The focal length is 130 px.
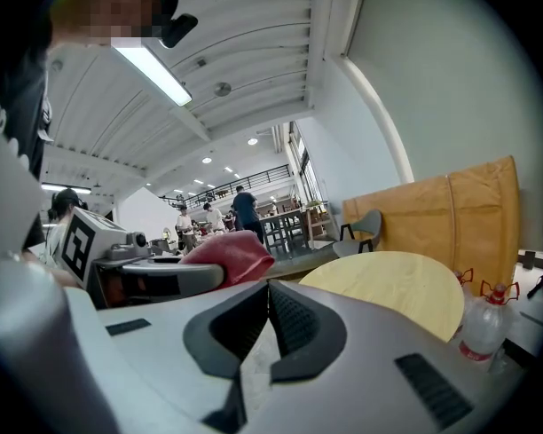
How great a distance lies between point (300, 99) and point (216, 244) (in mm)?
2945

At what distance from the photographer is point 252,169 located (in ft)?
14.617

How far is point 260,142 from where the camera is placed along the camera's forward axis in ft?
14.007

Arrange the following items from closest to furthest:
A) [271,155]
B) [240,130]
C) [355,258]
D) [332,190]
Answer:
[355,258] < [240,130] < [332,190] < [271,155]

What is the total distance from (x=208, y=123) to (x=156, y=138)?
1023 mm

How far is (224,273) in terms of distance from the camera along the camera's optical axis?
128 mm

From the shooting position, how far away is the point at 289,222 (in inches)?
114.59

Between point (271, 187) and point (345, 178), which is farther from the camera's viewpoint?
point (271, 187)

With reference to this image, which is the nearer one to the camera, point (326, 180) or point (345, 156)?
point (345, 156)

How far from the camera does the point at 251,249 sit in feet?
0.531

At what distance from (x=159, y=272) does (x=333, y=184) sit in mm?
2765

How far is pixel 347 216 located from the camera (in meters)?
1.948

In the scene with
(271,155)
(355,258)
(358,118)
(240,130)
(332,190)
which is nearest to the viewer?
(355,258)

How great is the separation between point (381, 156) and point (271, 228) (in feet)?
7.712

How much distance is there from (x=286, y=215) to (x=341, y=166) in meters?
1.367

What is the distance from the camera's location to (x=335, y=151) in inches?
73.84

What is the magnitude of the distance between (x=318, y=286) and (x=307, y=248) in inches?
85.30

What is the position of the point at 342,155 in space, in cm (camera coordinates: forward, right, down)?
(174.7, 105.8, -90.6)

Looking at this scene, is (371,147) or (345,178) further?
(345,178)

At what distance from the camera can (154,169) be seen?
7.589 ft

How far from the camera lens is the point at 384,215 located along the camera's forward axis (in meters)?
1.123

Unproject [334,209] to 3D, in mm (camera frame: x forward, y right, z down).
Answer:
(2727, 1353, -168)

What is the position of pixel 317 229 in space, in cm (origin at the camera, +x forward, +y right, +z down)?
(348.8, 123.4, 33.8)
